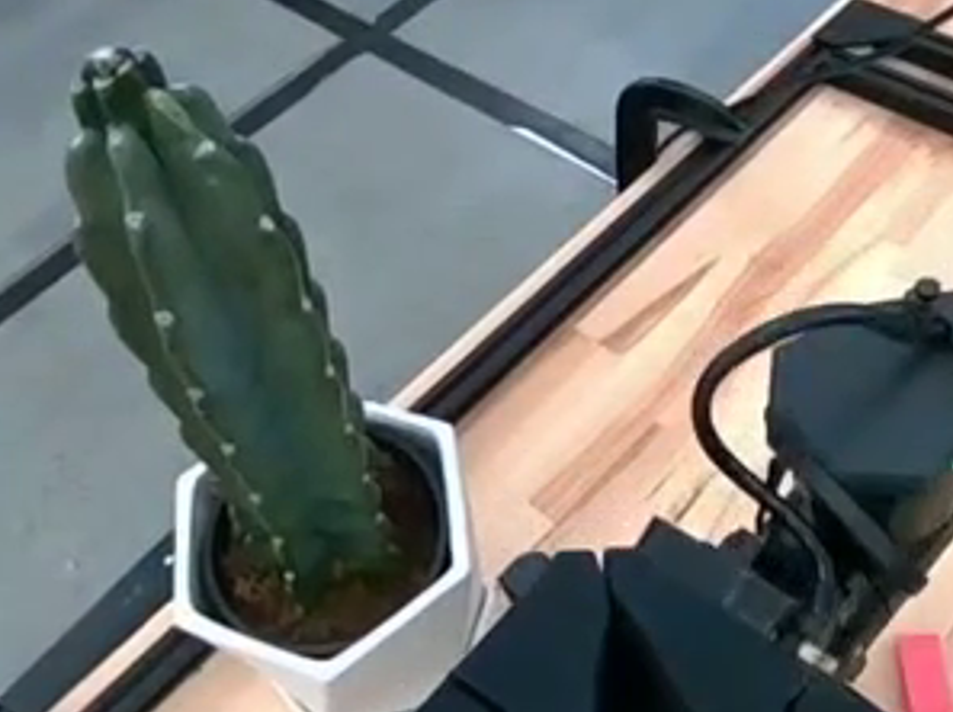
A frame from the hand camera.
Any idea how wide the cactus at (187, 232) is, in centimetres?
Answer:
6.2 cm
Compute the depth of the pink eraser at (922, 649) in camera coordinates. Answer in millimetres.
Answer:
528 mm
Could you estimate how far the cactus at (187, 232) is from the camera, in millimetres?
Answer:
310 mm
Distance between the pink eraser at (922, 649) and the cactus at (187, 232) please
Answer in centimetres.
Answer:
41.4 cm
